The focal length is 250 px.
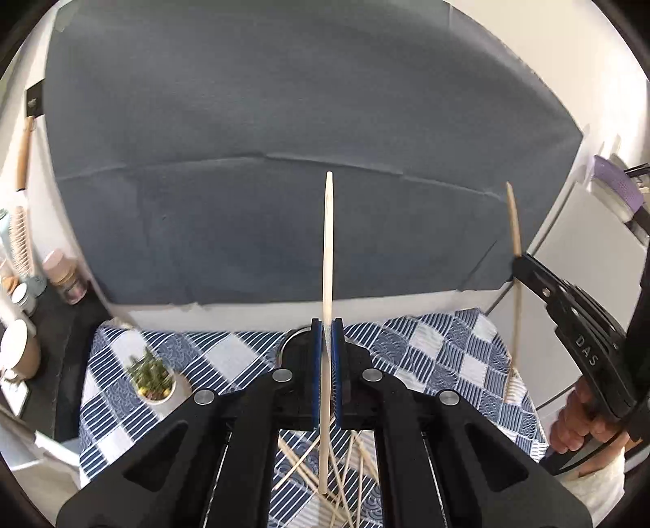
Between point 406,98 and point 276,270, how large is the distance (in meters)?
0.360

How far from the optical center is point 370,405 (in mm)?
69

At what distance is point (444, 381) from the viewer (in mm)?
450

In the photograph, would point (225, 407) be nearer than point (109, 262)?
Yes

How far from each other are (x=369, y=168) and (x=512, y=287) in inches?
31.22

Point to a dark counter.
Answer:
[57,325]

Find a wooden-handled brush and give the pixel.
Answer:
(22, 162)

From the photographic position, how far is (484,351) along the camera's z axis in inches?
20.85

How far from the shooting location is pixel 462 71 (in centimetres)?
24.1

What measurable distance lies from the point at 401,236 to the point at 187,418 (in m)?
0.457

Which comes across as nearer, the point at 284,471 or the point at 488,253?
the point at 284,471

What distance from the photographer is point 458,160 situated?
0.357m

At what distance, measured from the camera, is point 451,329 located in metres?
0.549

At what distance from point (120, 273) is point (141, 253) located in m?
0.088

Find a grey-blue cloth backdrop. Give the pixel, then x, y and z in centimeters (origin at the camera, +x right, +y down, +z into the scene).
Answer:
(305,162), at (-2.6, -13.8, 31.8)

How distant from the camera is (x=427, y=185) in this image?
0.385 meters

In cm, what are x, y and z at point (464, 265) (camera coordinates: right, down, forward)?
(37.0, 0.3, 58.8)

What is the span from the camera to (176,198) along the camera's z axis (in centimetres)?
30.6

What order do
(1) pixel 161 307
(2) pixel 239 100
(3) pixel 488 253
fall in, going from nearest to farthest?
(2) pixel 239 100, (1) pixel 161 307, (3) pixel 488 253

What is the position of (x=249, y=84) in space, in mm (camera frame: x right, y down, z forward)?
(-88, -211, 227)

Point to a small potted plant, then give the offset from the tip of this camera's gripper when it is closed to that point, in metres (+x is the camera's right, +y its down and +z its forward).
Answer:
[152, 378], offset (-0.230, 0.118, 0.121)

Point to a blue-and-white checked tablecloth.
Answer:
(443, 358)
